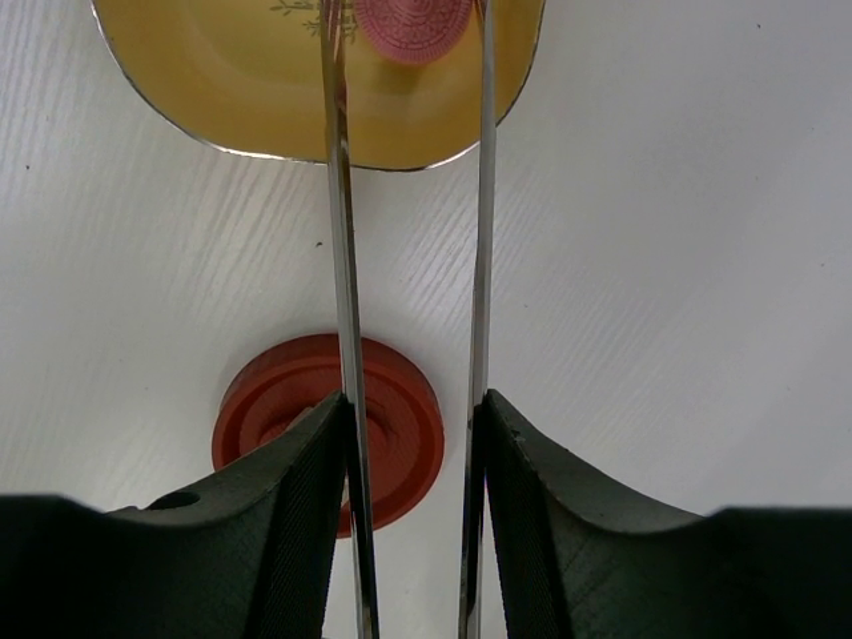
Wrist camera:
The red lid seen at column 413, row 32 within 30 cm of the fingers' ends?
Yes
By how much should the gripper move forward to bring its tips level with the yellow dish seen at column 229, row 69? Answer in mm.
117
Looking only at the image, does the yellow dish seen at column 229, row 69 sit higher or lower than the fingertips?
Higher
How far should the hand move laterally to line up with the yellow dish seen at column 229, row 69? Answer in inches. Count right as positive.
-2.7
